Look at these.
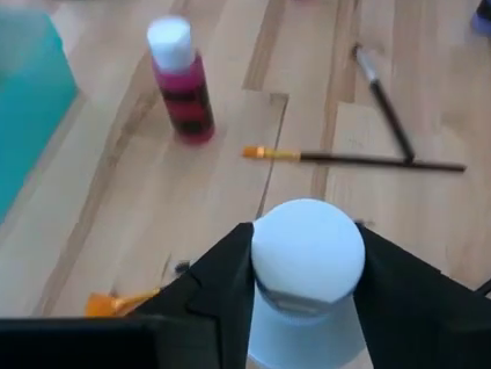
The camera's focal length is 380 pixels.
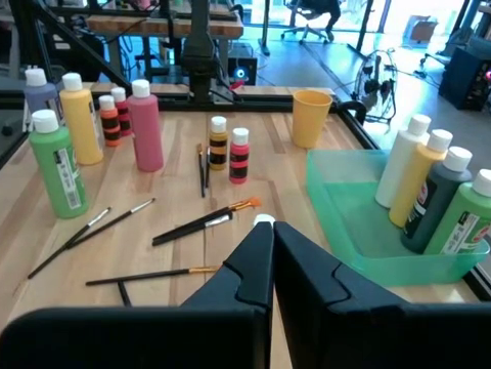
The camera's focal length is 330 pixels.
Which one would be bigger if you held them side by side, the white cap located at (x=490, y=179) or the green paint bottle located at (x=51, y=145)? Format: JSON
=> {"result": "green paint bottle"}
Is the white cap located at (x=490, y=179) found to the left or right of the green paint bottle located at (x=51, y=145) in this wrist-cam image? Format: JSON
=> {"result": "right"}
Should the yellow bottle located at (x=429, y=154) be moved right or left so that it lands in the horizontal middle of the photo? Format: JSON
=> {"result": "left"}
